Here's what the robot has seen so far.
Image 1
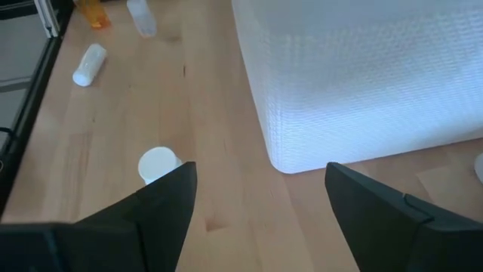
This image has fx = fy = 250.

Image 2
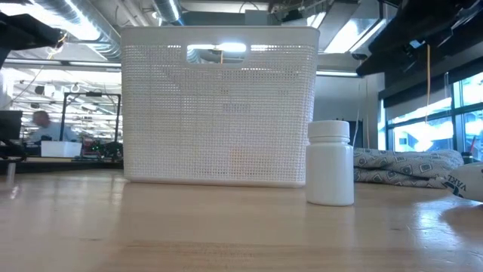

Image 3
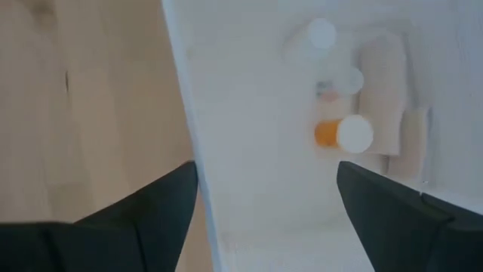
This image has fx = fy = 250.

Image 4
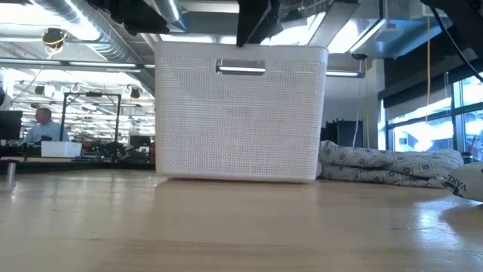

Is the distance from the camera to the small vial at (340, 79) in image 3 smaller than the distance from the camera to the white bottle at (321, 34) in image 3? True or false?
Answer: False.
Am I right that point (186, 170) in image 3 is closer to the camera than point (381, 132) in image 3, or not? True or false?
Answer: True.
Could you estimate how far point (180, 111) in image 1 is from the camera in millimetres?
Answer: 345
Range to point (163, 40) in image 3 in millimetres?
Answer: 309
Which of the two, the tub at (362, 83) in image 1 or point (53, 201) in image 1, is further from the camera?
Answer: point (53, 201) in image 1
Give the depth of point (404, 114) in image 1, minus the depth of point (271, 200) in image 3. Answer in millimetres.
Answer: -132
